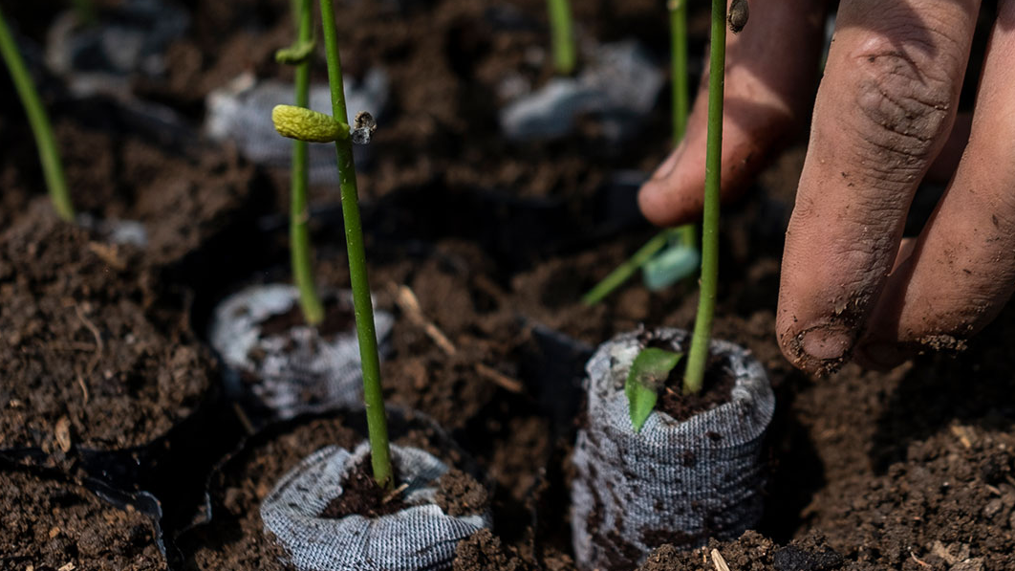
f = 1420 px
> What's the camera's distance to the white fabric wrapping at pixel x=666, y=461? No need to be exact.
25 cm
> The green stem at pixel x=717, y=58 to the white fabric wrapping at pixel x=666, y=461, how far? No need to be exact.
7 cm
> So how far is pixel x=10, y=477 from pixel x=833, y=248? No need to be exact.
16 cm
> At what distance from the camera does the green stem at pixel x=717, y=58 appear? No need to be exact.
24 cm
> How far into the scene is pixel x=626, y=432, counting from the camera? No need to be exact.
25 cm
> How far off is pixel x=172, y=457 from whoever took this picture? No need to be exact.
28 cm
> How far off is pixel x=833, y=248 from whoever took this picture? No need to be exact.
24 cm
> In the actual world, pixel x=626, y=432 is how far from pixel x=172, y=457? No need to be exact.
10 cm
